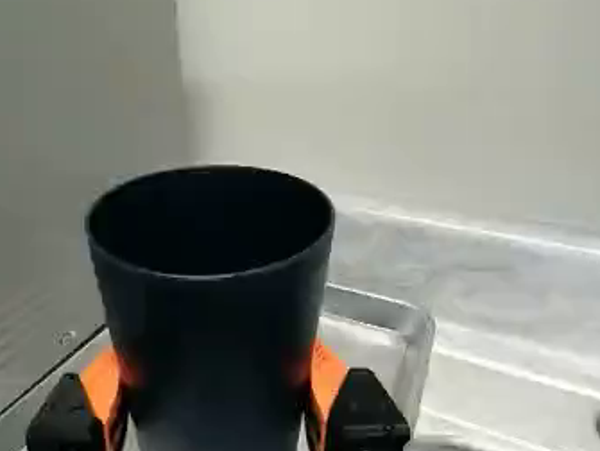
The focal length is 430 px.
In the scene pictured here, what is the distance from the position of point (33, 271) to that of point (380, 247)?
291 millimetres

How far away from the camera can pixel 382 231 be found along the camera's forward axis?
405 mm

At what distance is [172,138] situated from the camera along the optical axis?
367 millimetres

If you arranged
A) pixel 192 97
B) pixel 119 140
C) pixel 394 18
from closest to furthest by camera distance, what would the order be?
pixel 119 140
pixel 394 18
pixel 192 97

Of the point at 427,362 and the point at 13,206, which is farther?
the point at 427,362

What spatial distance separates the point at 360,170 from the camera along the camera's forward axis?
41.9 cm

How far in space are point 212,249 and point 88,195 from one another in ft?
0.529

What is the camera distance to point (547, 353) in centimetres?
38.8

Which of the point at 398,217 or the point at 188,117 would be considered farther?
the point at 188,117

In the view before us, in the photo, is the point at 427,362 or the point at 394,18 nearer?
the point at 427,362

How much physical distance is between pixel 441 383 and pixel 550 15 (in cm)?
26.7

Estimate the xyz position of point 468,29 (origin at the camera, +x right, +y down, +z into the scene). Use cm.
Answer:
(11.7, -13.9, 35.5)

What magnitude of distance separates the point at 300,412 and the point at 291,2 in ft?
1.119

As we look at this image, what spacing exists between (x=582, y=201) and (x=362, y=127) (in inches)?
6.87

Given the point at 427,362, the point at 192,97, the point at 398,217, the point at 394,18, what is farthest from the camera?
the point at 192,97

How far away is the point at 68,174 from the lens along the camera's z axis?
263 mm

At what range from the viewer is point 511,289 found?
1.269 ft

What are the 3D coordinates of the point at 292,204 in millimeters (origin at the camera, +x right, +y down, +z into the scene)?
(-3, -7, 162)

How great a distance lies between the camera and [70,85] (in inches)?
9.87

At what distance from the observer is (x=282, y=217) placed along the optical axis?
16.8 cm

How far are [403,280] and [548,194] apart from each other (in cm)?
12.5

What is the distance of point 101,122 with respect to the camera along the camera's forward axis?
281 mm

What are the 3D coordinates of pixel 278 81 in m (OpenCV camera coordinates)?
(-0.022, -0.129, 0.409)
